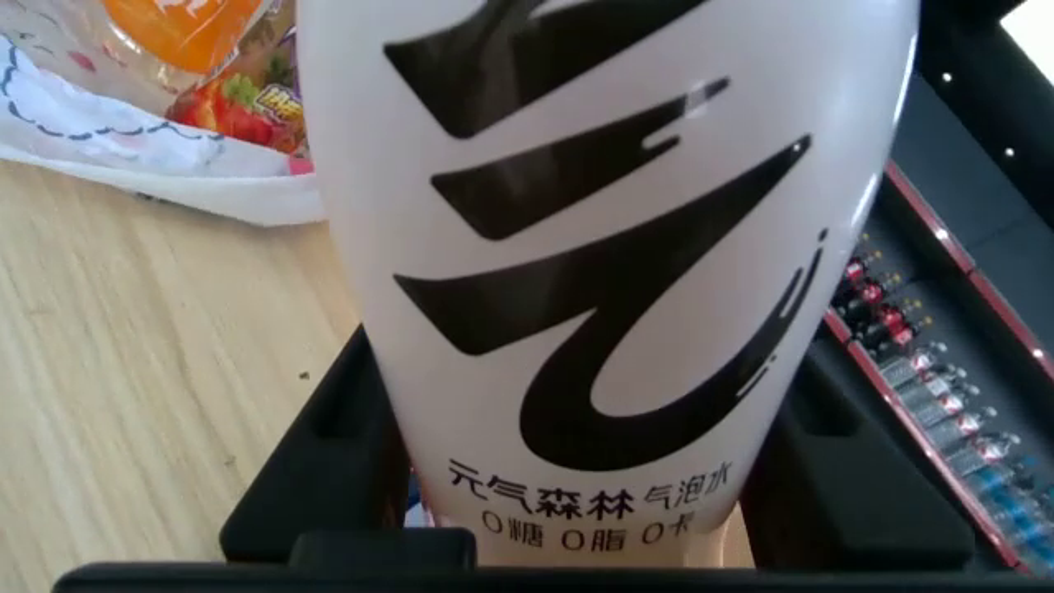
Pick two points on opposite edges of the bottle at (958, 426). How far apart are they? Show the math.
Physical size: about 22.7 cm
Opposite edges: (931, 440), (995, 410)
Size in the image = sqrt((995 - 931)^2 + (440 - 410)^2) = 71 px
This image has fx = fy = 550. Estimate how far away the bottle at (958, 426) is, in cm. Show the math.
Depth = focal length * physical size / size in the image = 550 * 22.7 / 71 = 175.8 cm
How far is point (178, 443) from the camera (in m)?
0.197
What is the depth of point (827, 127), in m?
0.052
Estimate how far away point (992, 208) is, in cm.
200.9
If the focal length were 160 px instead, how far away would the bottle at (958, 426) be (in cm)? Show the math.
Depth = focal length * physical size / size in the image = 160 * 22.7 / 71 = 51.2 cm
